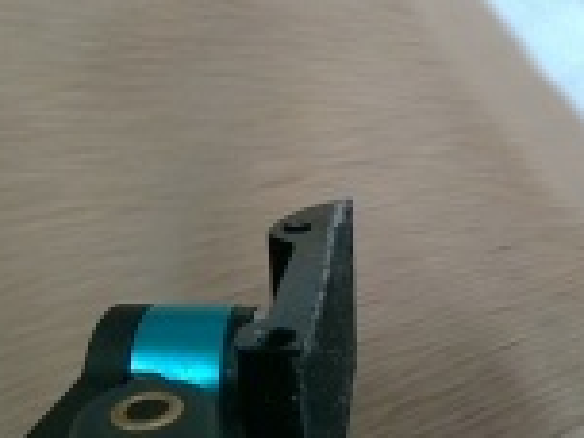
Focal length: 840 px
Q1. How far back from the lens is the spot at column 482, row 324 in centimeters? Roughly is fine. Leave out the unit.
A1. 15

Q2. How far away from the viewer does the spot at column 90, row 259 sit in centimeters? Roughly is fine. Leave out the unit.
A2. 19

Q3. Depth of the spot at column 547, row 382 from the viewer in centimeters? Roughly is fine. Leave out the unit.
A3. 14

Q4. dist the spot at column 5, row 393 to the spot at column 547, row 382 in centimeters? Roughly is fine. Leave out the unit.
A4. 11

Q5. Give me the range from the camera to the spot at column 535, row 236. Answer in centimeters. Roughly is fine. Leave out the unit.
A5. 16

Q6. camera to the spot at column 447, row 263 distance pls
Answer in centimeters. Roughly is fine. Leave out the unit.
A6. 16

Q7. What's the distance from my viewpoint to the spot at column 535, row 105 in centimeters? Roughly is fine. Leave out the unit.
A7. 17

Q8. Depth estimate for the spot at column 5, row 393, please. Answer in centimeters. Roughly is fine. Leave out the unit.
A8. 18

